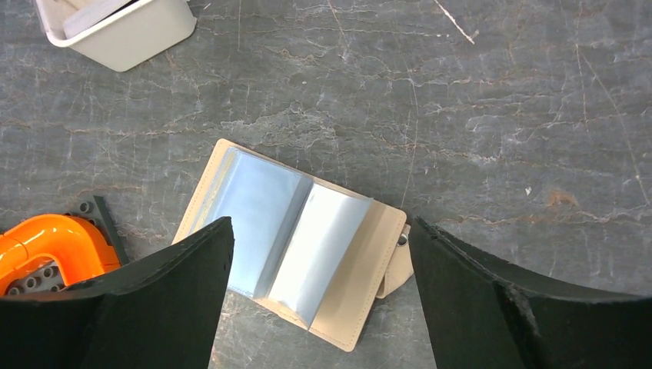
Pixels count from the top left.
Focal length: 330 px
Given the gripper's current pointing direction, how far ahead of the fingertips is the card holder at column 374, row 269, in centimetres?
Roughly 2.3 centimetres.
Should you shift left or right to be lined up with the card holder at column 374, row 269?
I'd say right.
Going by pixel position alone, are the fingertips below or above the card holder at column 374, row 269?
The fingertips appear above the card holder at column 374, row 269 in the photo.
